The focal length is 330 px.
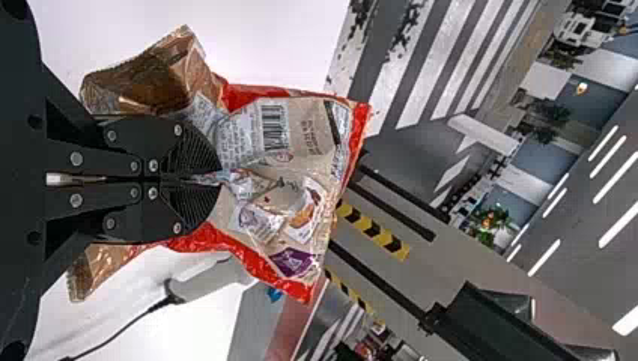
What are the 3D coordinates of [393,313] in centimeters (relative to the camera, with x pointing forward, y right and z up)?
(249.3, 57.0, -103.4)

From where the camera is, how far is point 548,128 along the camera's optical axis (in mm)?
11803

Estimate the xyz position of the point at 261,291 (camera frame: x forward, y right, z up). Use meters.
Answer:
(2.738, -0.488, -0.944)

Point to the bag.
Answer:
[300, 143]

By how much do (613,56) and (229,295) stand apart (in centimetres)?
1440.5

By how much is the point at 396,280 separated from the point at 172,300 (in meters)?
2.150

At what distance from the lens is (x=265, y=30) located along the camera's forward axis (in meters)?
0.417

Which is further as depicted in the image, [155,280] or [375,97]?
[375,97]

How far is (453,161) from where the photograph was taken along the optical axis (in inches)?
261.18

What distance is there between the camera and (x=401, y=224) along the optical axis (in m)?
2.648

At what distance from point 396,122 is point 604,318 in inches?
129.44

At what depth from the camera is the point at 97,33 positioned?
28.2 centimetres

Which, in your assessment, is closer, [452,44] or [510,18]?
[452,44]

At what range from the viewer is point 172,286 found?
516 mm

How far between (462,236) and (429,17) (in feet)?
5.917

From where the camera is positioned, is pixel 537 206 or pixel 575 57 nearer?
pixel 575 57

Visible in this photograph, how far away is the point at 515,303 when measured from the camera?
1502 mm

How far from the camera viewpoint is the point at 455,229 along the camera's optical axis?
112.86 inches
